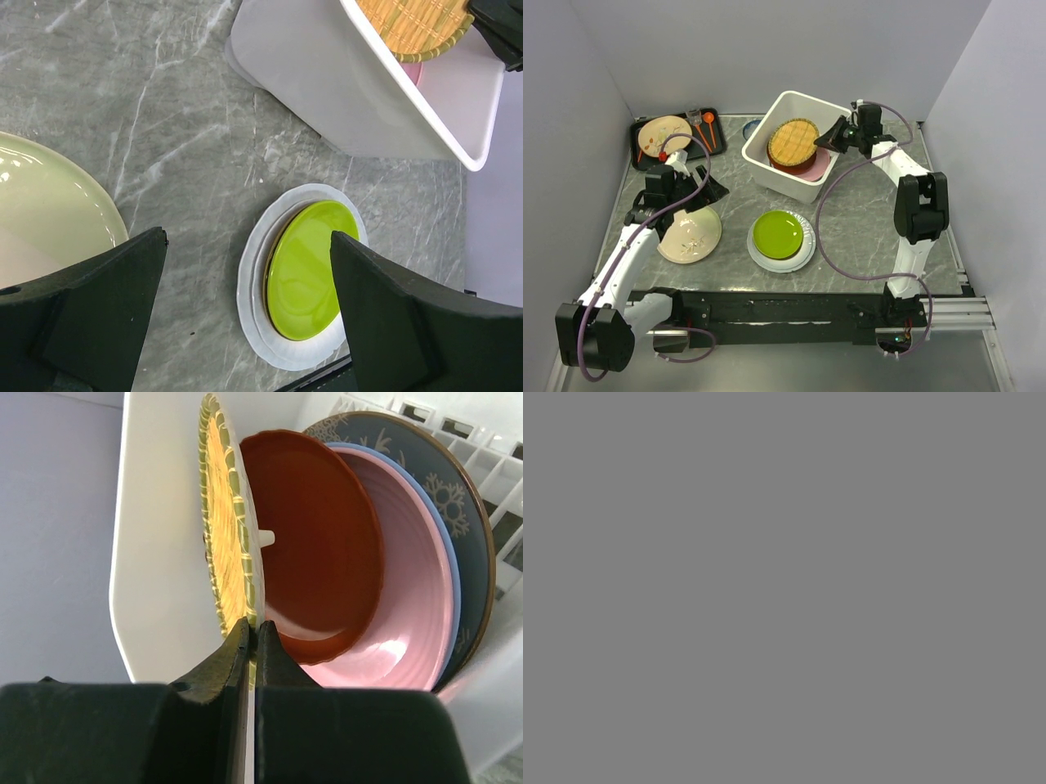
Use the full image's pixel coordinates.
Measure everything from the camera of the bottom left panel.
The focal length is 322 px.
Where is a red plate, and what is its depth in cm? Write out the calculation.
Location: (323, 567)
Edges: (302, 434), (337, 656)
Size in the image = sqrt((337 - 302)**2 + (656 - 434)**2) = 225 px
Real size ~ 15.0 cm
Distance from the camera = focal length * real size / size in the image = 322 * 15.0 / 225 = 21.5 cm
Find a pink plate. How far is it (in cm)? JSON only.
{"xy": [417, 621], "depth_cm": 18.0}
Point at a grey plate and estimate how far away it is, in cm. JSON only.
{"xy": [457, 498], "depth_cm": 16.8}
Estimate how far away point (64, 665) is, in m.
0.737
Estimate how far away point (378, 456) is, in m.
0.179
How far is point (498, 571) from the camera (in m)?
0.183
